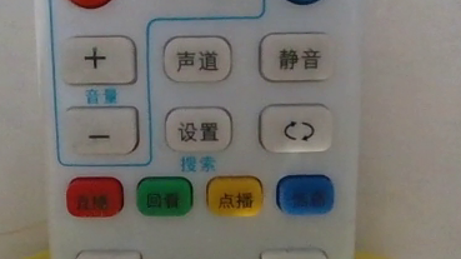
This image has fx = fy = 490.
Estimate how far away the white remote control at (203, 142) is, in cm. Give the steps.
True span ≈ 4.5 cm
Edges: (46, 142), (357, 142)
Apparent span = 357 - 46 = 311 px
Distance = focal length × true span / apparent span = 490 × 4.5 / 311 = 7.1 cm
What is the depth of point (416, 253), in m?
0.10
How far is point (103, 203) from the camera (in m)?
0.07
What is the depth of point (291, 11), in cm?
6.8
